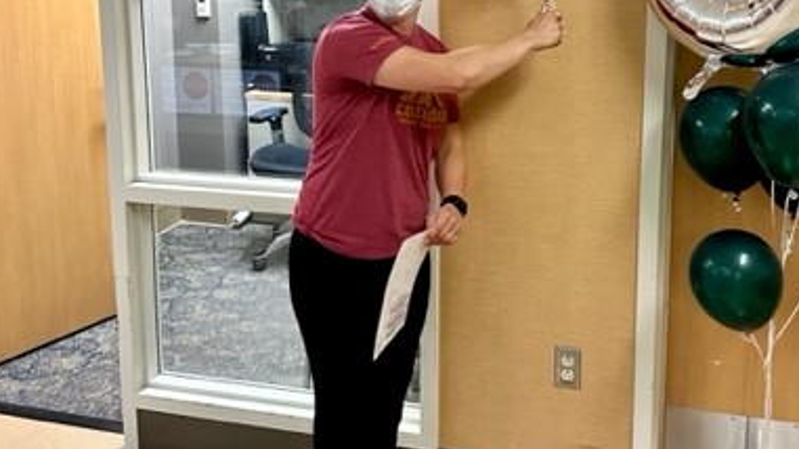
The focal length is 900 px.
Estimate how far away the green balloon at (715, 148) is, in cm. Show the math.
Endpoints: (726, 85), (727, 194)
Physical size: about 24.6 cm
Apparent size = sqrt((727 - 726)^2 + (194 - 85)^2) = 109 px
Distance = focal length * physical size / apparent size = 900 * 24.6 / 109 = 203.1 cm
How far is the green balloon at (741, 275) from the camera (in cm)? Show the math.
Endpoints: (735, 228), (736, 332)
Physical size: about 22.9 cm
Apparent size = sqrt((736 - 735)^2 + (332 - 228)^2) = 104 px
Distance = focal length * physical size / apparent size = 900 * 22.9 / 104 = 198.2 cm
